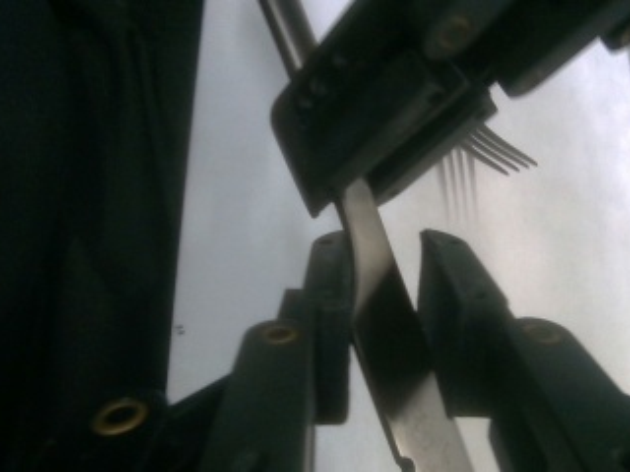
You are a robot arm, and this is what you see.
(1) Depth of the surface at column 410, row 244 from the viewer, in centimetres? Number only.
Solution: 16.4
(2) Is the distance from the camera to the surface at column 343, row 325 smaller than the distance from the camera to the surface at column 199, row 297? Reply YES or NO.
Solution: YES
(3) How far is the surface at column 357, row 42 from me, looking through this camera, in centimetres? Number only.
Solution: 6.8
